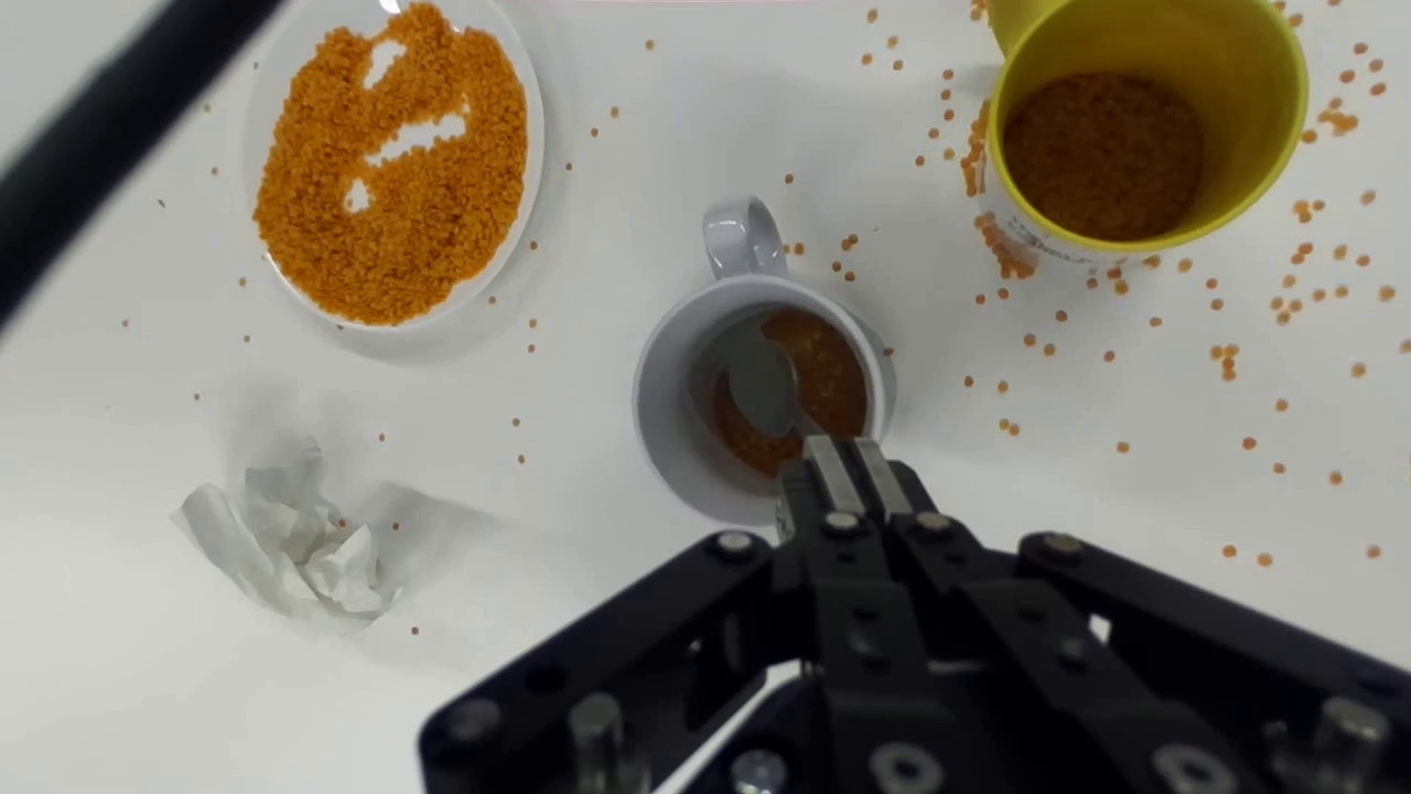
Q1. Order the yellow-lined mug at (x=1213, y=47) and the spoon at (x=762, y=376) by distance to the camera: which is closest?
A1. In the comparison between the yellow-lined mug at (x=1213, y=47) and the spoon at (x=762, y=376), the closer to the camera is the yellow-lined mug.

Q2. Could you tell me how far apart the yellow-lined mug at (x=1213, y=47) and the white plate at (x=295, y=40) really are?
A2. Taking depth into account, the yellow-lined mug at (x=1213, y=47) and the white plate at (x=295, y=40) are 431 mm apart.

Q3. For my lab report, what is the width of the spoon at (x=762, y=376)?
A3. The spoon at (x=762, y=376) has a width of 29 mm.

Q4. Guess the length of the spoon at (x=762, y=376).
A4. Judging from the image, the spoon at (x=762, y=376) is about 48 mm long.

